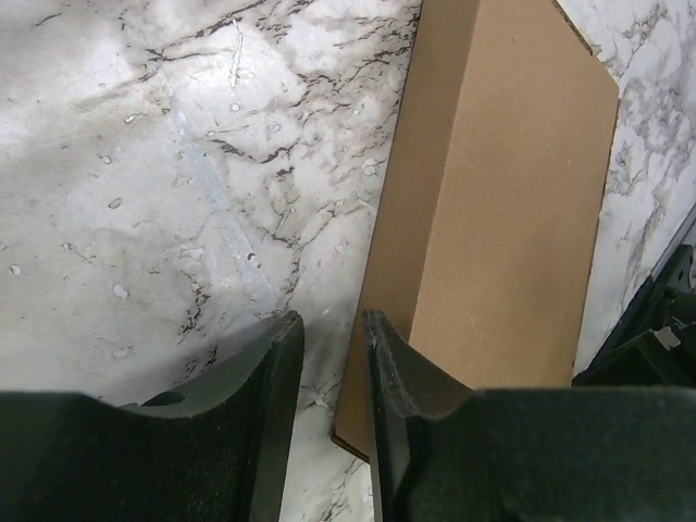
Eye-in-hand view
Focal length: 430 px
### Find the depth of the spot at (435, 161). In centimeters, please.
Depth: 15.5 centimeters.

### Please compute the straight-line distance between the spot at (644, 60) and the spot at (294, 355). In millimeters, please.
approx 383 millimeters

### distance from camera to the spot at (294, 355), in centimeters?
Roughly 12.4 centimeters from the viewpoint.

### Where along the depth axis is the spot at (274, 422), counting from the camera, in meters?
I'd estimate 0.092 meters.

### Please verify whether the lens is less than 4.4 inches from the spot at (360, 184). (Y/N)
N

